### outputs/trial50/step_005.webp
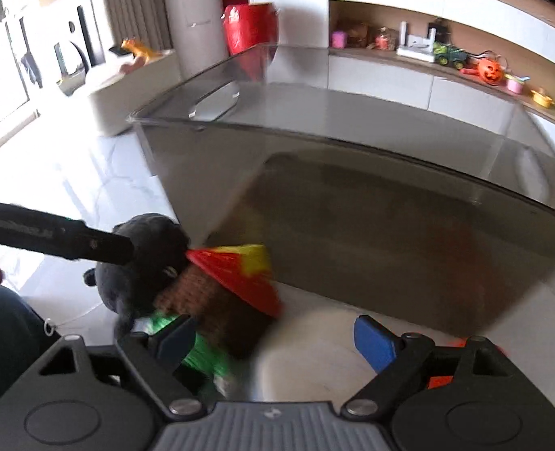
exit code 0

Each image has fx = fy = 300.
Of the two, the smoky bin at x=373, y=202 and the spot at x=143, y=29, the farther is the spot at x=143, y=29.
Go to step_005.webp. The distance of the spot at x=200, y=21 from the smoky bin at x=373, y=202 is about 172.5 cm.
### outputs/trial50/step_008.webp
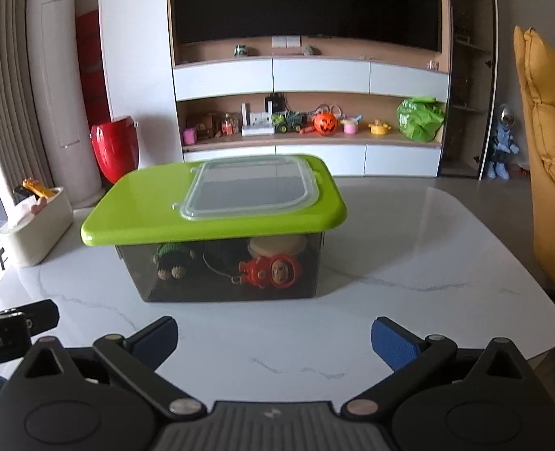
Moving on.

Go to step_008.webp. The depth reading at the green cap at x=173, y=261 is 37.5 cm.
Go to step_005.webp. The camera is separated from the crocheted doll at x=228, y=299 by 16.4 cm.
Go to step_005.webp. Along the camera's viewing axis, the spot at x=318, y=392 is 13.3 cm out.
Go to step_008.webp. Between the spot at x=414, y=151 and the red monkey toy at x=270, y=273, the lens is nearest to the red monkey toy at x=270, y=273.
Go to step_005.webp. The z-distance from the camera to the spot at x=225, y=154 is 16.1 cm.
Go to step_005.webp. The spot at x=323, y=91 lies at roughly 30.8 cm from the camera.
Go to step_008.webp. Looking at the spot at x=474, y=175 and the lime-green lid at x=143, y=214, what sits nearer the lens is the lime-green lid at x=143, y=214.
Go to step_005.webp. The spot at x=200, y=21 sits 135.4 cm from the camera.
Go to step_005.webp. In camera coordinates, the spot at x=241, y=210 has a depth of 18.9 cm.
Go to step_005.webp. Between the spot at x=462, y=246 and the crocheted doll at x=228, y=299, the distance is 13.1 cm.
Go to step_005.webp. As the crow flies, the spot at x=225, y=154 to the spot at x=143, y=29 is 164.8 cm.
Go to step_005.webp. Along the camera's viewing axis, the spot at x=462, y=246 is 13.5 cm out.
